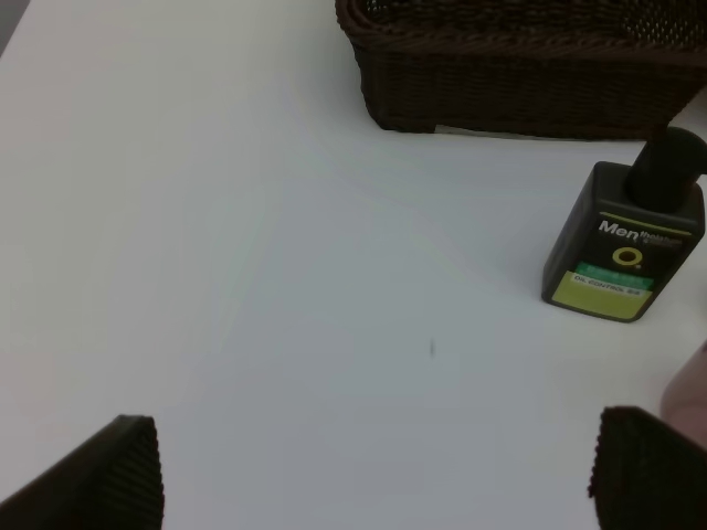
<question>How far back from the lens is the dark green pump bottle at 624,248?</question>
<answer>roughly 0.404 m</answer>
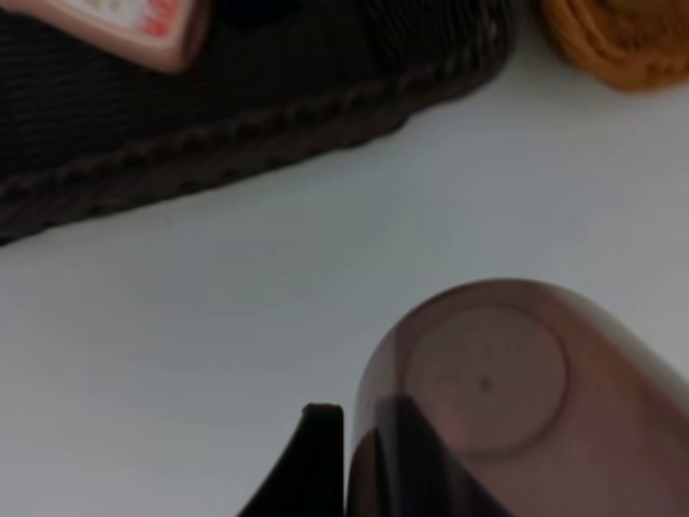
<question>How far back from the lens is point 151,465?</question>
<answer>roughly 0.303 m</answer>
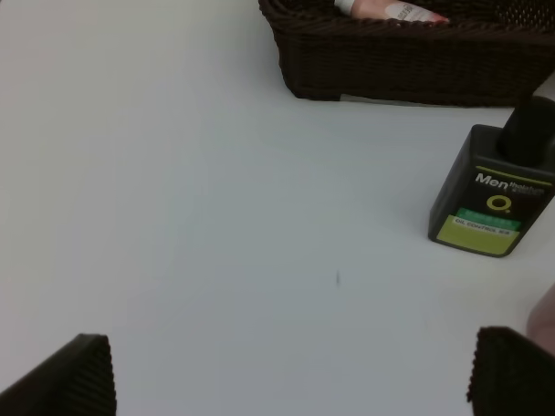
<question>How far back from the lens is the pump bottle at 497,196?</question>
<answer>roughly 0.405 m</answer>
